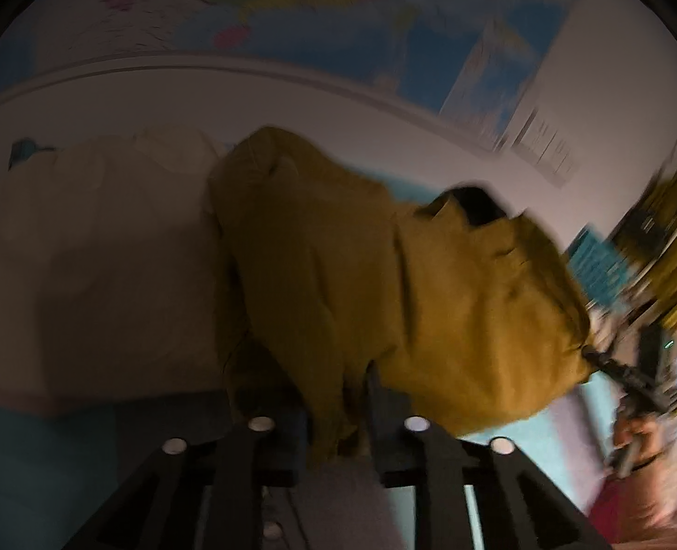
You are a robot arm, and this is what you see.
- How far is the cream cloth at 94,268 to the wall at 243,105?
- Roughly 24.1 cm
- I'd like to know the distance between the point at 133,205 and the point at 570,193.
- Roughly 80.2 cm
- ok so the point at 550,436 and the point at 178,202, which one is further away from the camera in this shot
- The point at 550,436
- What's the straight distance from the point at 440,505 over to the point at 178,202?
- Roughly 19.4 cm
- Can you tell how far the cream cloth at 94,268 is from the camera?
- Roughly 10.1 cm
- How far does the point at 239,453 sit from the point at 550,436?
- Roughly 35.1 cm
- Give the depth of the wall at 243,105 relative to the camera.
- Roughly 26.1 cm
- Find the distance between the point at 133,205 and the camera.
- Roughly 13.3 cm
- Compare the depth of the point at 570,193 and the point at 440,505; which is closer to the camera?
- The point at 440,505
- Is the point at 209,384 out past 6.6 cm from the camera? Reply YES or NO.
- YES
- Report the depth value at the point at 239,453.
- Roughly 5.8 cm
